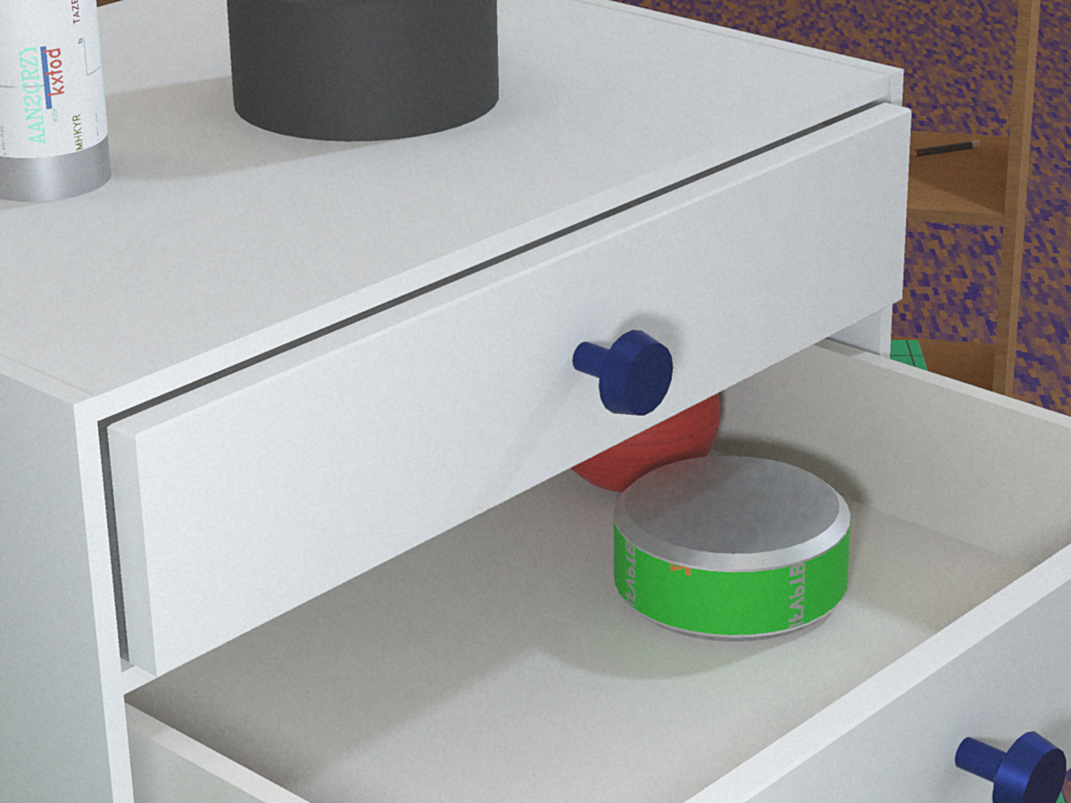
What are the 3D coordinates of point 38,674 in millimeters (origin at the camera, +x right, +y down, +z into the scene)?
(-144, 79, 737)

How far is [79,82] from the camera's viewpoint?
81.3 cm

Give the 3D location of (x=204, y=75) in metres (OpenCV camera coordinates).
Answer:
(-0.122, -0.121, 0.941)

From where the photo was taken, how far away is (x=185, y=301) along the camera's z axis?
2.442ft

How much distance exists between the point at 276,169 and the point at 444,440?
0.13 m

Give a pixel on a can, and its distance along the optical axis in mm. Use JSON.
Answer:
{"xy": [731, 548], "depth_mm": 884}

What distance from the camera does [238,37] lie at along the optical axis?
88.1 centimetres

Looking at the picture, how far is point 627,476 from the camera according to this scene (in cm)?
97.4

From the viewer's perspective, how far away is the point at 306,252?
778mm

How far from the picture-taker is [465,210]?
2.655ft

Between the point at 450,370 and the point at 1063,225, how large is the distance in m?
3.15

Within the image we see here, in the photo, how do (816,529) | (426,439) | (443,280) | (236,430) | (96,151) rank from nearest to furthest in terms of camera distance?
(236,430)
(426,439)
(96,151)
(816,529)
(443,280)

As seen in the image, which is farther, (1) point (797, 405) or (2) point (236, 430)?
(1) point (797, 405)

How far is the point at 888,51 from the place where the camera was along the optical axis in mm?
4613

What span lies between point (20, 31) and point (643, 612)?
0.29m

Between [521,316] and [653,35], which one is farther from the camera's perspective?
[653,35]

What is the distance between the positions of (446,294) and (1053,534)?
0.28 m

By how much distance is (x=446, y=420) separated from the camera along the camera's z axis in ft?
2.55
